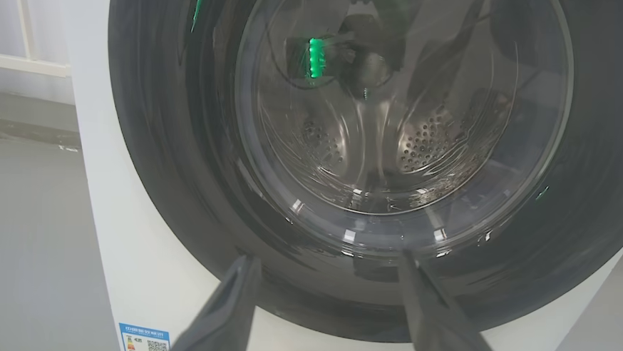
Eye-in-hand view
How far away does the washing machine door at pixel (410, 143) sit from the point where this was shot? I need it in centimeters. Tell me briefly. Roughly 36 cm.
For this image, determine the depth of the point at (150, 347). I need it in centimeters. Tell me briefly. 46 cm, roughly.
Check which of the point at (335, 339) and the point at (462, 80) is farther from the camera. Tell me briefly. The point at (335, 339), I'd say.
How much is the distance from the point at (90, 39) to the point at (185, 300)? I need it in centimeters. Tell me briefly. Estimated: 28 cm.
What distance is the point at (567, 319) from the camera at? I need it in centimeters. Tell me briefly. The depth is 39 cm.
Give me the direct distance from the washing machine door at pixel (410, 143) to the point at (567, 319). I need it in centimeters. Tell me briefly. approx 29 cm
How far is the point at (462, 80) to the point at (335, 339)? I need it in centimeters. Tell me briefly. Roughly 33 cm.
Find the distance between the point at (201, 98) and the camera. I need it in centimeters. Tell me briefly. Roughly 31 cm.
